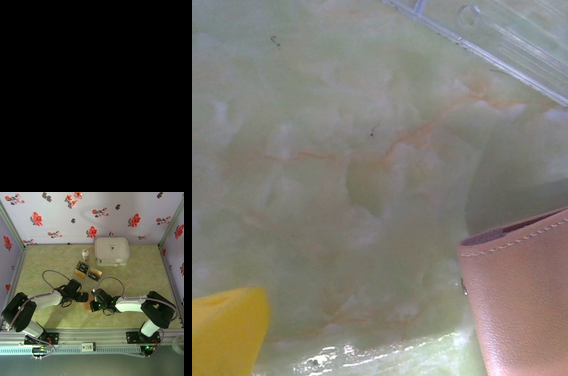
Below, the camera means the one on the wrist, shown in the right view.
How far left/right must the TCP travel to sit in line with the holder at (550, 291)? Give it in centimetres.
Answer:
right: 4.5 cm
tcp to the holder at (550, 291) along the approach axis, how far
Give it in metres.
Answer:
approx. 0.007 m
